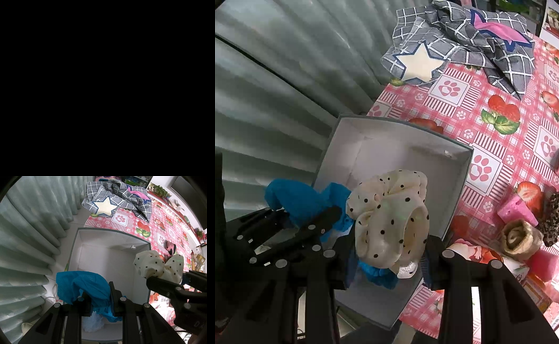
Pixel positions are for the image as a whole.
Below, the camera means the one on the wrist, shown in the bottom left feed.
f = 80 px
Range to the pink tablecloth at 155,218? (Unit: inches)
approx. 13.7 inches
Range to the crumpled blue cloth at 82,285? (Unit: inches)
approx. 2.8 inches
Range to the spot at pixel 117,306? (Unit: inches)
approx. 2.7 inches
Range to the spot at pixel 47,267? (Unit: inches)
approx. 29.1 inches
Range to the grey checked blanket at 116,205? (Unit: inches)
approx. 11.5 inches
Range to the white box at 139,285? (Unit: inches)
approx. 8.8 inches
